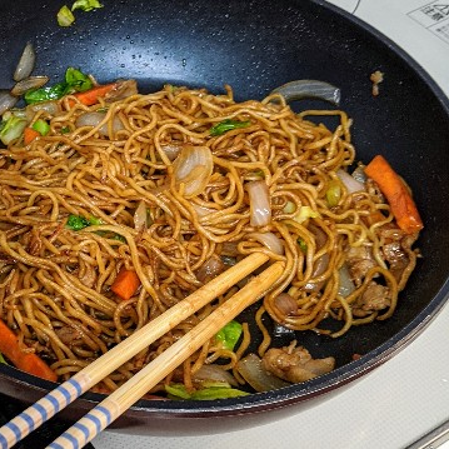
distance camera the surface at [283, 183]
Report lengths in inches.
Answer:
20.3 in
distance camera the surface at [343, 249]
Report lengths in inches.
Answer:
19.8 in
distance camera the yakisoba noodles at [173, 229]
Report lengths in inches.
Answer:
19.7 in
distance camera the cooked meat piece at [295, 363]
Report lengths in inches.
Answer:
17.7 in
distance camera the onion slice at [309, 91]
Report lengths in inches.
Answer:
21.5 in
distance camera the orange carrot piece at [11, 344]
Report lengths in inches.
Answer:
18.2 in
